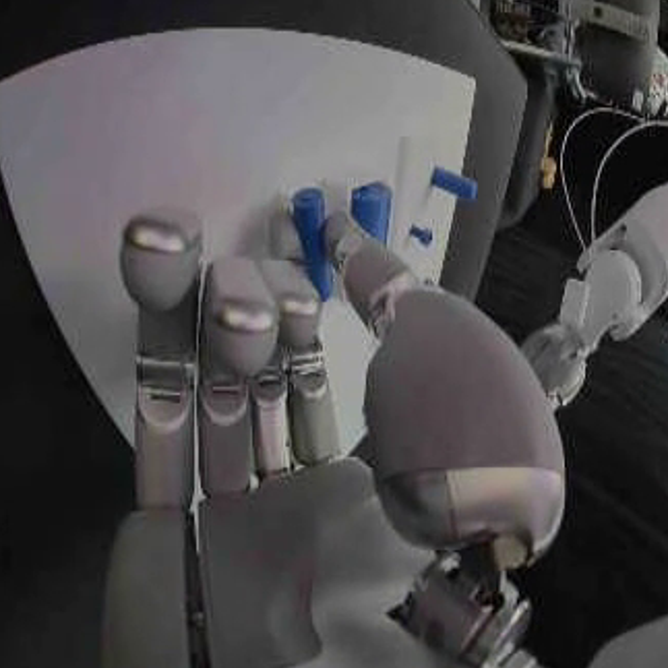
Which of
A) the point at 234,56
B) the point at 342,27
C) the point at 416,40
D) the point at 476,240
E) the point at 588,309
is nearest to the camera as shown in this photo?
the point at 234,56

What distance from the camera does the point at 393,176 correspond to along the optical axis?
7.87 inches

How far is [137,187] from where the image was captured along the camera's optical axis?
86mm

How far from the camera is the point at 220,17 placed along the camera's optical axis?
7.7 centimetres

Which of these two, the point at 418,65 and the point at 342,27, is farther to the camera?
the point at 418,65

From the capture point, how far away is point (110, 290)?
0.09m

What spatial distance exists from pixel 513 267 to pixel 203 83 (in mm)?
2505

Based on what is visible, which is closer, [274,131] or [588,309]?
[274,131]

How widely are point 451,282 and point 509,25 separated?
3.747 feet

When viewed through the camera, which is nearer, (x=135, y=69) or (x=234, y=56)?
(x=135, y=69)

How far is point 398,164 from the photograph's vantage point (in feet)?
0.65

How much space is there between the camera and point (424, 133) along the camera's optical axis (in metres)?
0.21

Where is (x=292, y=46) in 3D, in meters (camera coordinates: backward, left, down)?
(-0.103, 0.020, -0.109)

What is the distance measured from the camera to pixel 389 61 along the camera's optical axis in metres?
0.15

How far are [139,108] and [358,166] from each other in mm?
134

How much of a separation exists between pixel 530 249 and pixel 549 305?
78.1cm

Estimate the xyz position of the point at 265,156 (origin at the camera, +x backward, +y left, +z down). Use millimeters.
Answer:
(-122, 34, -69)

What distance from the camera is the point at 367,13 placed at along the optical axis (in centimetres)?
11.9

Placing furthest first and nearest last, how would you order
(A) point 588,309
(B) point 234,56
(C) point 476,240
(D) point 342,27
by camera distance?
(C) point 476,240 → (A) point 588,309 → (D) point 342,27 → (B) point 234,56

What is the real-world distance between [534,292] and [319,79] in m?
2.30

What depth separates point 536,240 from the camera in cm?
240.0

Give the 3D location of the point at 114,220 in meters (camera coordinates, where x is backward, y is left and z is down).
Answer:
(-0.084, 0.086, -0.033)

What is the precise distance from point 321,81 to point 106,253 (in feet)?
0.41
